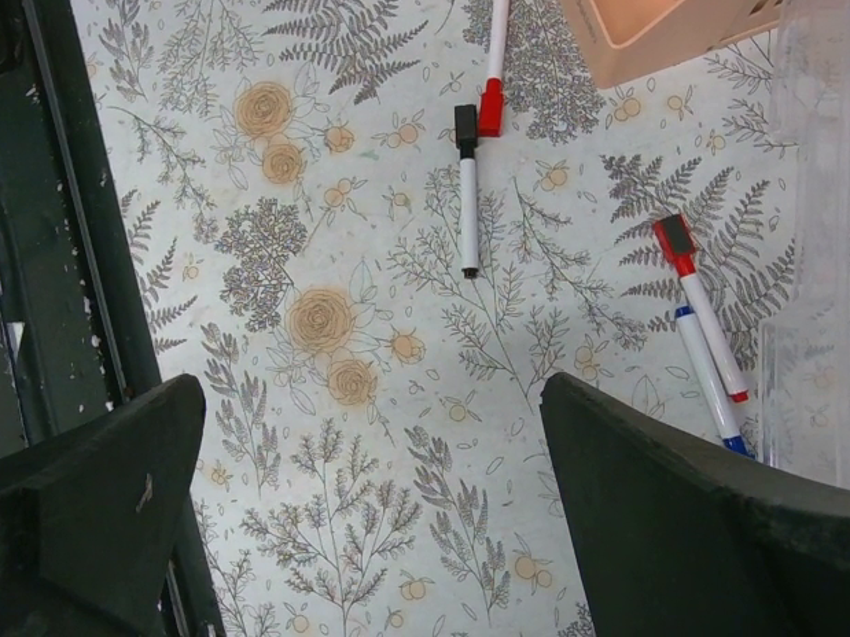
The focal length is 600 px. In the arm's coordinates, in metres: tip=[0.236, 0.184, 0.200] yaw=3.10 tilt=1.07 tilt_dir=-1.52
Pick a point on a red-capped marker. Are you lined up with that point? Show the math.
Red-capped marker: pixel (670, 228)
Where the gripper would land if it went straight down: (436, 409)
Error right in the image ≈ 0.130 m
Error up in the image ≈ 0.095 m
Image right, in the arm's axes = (cos(yaw), sin(yaw)) = (cos(3.10), sin(3.10)) = (-0.999, 0.042)
Image up, in the arm's axes = (-sin(yaw), cos(yaw)) = (-0.042, -0.999)
Move = error right × image right + error up × image up = 0.130 × (-0.999, 0.042) + 0.095 × (-0.042, -0.999) = (-0.134, -0.089) m
New position = tip + move = (0.236, 0.184) + (-0.134, -0.089) = (0.102, 0.095) m
Length of the move = √((-0.134)² + (-0.089)²) = 0.161 m
Lined up (within 0.02 m)? 0.161 ≥ 0.02, so no
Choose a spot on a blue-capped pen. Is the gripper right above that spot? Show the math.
Blue-capped pen: pixel (718, 402)
Where the gripper would land if it went straight down: (436, 409)
Error right in the image ≈ 0.147 m
Error up in the image ≈ 0.002 m
Image right, in the arm's axes = (cos(yaw), sin(yaw)) = (cos(3.10), sin(3.10)) = (-0.999, 0.042)
Image up, in the arm's axes = (-sin(yaw), cos(yaw)) = (-0.042, -0.999)
Move = error right × image right + error up × image up = 0.147 × (-0.999, 0.042) + 0.002 × (-0.042, -0.999) = (-0.147, 0.004) m
New position = tip + move = (0.236, 0.184) + (-0.147, 0.004) = (0.089, 0.188) m
Length of the move = √((-0.147)² + 0.004²) = 0.147 m
Lined up (within 0.02 m)? 0.147 ≥ 0.02, so no
